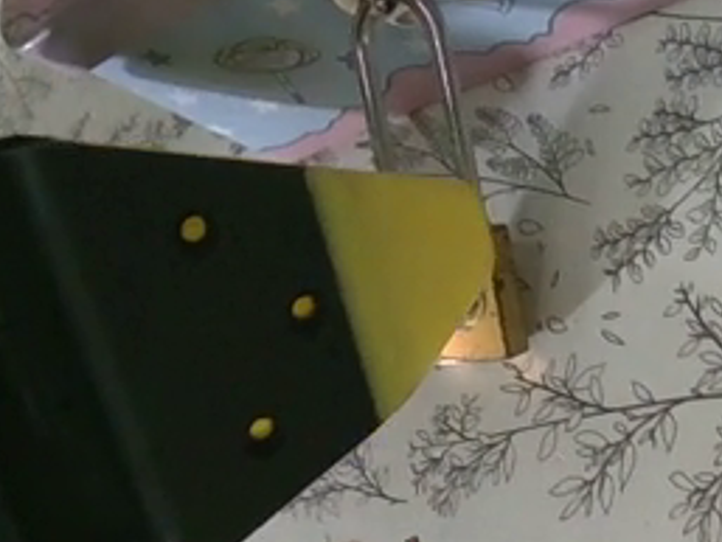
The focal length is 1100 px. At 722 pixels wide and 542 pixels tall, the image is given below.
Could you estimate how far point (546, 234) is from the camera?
0.739 feet

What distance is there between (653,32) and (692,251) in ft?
0.161

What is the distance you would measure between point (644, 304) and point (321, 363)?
80 millimetres

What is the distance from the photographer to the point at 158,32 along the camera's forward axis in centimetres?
24.0

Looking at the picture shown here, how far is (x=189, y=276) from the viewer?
14.2cm

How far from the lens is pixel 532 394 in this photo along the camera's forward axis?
215 mm

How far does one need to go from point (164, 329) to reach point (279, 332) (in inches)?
0.58

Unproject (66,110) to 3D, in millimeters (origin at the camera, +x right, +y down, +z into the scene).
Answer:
(-100, -53, 400)

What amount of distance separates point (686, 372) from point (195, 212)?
0.096 m

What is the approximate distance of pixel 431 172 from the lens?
256mm

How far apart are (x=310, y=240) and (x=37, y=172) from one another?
0.111ft

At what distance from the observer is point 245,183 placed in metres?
0.144

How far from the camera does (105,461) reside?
0.143m

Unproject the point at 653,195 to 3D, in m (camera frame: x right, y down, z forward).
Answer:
(0.056, -0.014, 0.208)

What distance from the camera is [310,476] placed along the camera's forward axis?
0.486 feet

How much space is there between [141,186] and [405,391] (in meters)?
0.044

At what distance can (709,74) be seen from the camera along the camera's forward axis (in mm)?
208

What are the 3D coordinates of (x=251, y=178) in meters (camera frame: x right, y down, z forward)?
(-0.013, -0.011, 0.144)
